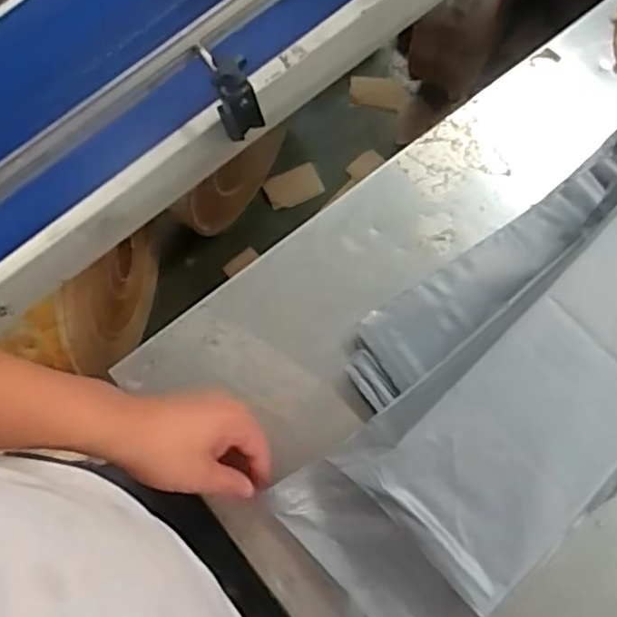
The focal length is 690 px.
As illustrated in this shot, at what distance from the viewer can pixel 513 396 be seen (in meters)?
0.526

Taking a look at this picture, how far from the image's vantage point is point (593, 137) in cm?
71.9

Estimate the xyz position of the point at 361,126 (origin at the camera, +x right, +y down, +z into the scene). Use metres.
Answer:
(0.126, -0.431, 1.648)

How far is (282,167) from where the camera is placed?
1642 millimetres

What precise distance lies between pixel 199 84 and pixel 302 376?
432 millimetres

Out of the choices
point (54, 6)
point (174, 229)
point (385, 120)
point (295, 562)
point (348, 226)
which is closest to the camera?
point (295, 562)

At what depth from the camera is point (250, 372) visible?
65.8 cm

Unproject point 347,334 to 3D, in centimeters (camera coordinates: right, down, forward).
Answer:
(3.6, 2.4, 65.2)

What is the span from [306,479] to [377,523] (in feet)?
0.224

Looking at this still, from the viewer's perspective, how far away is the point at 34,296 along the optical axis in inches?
37.62

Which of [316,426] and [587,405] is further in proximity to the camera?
[316,426]

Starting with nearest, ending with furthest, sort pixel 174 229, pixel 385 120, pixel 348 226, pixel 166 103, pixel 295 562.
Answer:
pixel 295 562
pixel 348 226
pixel 166 103
pixel 174 229
pixel 385 120

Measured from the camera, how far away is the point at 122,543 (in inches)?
13.95

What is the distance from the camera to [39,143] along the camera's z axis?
834mm

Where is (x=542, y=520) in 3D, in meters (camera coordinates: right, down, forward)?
(0.170, 0.154, 0.496)

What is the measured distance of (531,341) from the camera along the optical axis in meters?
0.541

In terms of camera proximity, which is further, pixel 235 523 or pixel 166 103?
pixel 166 103

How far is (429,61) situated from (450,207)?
0.842m

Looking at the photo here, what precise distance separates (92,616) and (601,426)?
383mm

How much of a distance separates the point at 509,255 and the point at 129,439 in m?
0.372

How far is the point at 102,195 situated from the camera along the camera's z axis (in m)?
0.917

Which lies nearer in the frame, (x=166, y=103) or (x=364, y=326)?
(x=364, y=326)

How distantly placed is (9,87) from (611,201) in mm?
846
